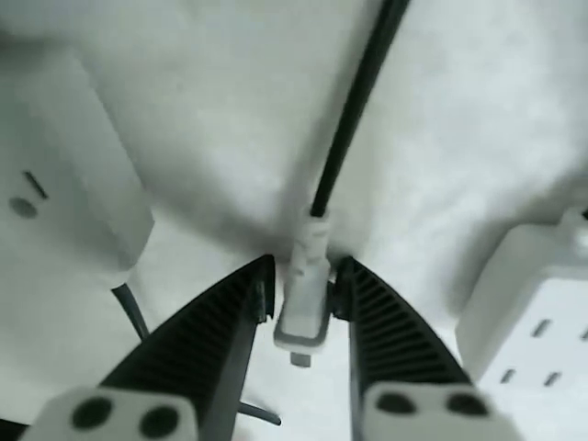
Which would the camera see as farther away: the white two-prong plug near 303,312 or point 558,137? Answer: the white two-prong plug near 303,312
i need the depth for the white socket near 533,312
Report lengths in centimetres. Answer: roughly 10.0 cm
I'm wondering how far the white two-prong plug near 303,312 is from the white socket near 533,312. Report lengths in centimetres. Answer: roughly 5.6 cm
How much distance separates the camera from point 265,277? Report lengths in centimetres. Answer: roughly 11.6 cm
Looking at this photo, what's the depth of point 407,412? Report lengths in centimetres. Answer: roughly 7.0 cm
